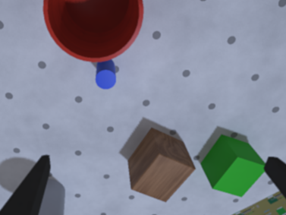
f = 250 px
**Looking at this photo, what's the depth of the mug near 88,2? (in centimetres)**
22.9 centimetres

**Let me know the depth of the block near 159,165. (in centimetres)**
28.0 centimetres

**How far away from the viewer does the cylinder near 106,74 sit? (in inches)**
9.1 inches

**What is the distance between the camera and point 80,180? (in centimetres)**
34.4 centimetres

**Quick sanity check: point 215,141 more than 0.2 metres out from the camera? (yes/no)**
yes

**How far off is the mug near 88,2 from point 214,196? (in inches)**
12.8 inches

